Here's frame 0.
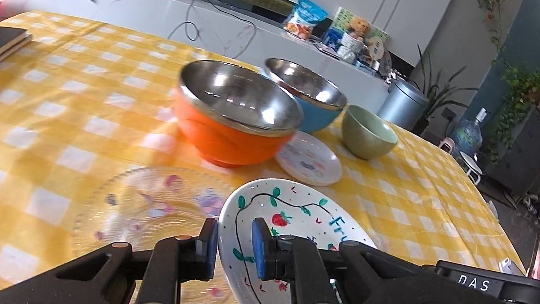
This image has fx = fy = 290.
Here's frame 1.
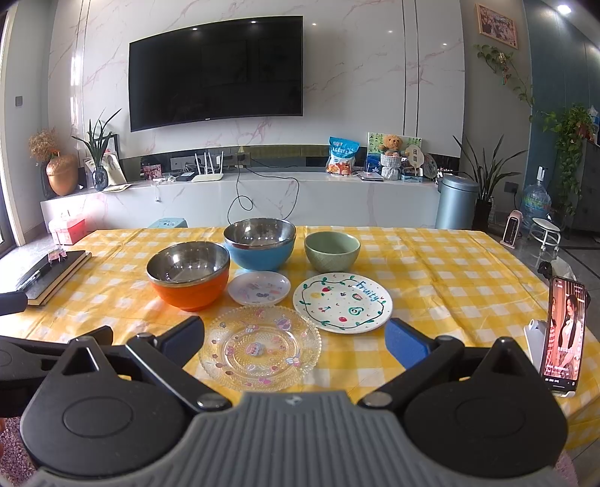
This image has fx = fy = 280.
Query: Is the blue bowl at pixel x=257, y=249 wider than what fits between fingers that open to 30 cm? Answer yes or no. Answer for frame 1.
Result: No
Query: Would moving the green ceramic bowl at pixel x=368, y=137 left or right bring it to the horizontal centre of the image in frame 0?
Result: left
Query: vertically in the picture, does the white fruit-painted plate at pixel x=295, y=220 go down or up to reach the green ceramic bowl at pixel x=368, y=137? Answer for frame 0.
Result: up
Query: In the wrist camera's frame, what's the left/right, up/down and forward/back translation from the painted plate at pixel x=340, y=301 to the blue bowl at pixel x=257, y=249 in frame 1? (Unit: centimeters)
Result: 12 left, 7 up and 2 forward
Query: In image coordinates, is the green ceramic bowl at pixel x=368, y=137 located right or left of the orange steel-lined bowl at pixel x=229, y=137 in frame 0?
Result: right
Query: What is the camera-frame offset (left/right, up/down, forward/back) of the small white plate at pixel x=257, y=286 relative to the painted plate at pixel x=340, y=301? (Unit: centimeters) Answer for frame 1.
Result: 12 left, 2 up and 4 forward
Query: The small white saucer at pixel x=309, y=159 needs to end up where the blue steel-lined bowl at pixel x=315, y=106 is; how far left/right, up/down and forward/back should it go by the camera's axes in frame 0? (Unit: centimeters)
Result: 0 right, 6 up and 2 back
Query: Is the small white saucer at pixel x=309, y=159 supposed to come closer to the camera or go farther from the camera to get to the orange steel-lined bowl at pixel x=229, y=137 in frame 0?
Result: closer
